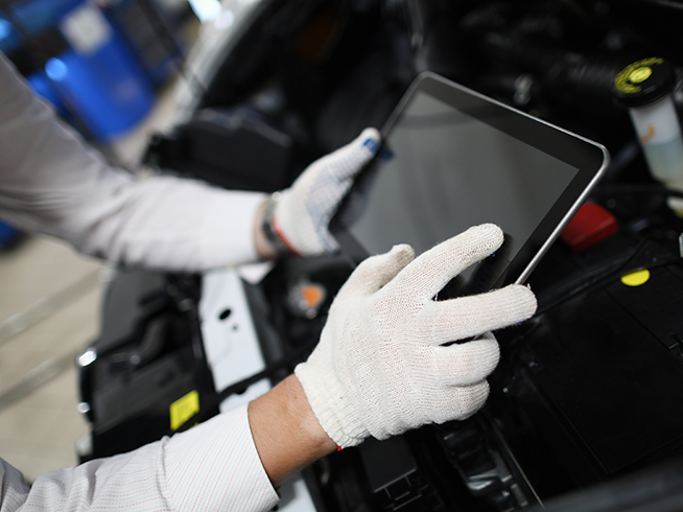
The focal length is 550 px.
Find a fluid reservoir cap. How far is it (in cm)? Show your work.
Position in the image: (644, 82)
Edge pixels: (614, 94), (673, 71)
Apparent span = √((673 - 614)² + (94 - 71)²) = 63 px
Physical span ≈ 5.9 cm
Distance = focal length × physical span / apparent span = 550 × 5.9 / 63 = 51.5 cm
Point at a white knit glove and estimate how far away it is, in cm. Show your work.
Position in the image: (408, 342)
Edge pixels: (321, 421), (500, 243)
Apparent span = √((500 - 321)² + (421 - 243)²) = 252 px
Physical span ≈ 19.8 cm
Distance = focal length × physical span / apparent span = 550 × 19.8 / 252 = 43.2 cm
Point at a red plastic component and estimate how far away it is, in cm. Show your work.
Position in the image: (588, 227)
Edge pixels: (565, 241), (610, 213)
Apparent span = √((610 - 565)² + (241 - 213)²) = 53 px
Physical span ≈ 5.1 cm
Distance = focal length × physical span / apparent span = 550 × 5.1 / 53 = 52.9 cm
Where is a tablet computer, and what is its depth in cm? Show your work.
Position in the image: (467, 180)
Edge pixels: (352, 188), (605, 167)
Apparent span = √((605 - 352)² + (188 - 167)²) = 254 px
Physical span ≈ 24.6 cm
Distance = focal length × physical span / apparent span = 550 × 24.6 / 254 = 53.3 cm
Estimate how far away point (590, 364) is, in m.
0.444
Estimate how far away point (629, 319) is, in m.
0.458
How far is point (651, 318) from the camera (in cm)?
45.0
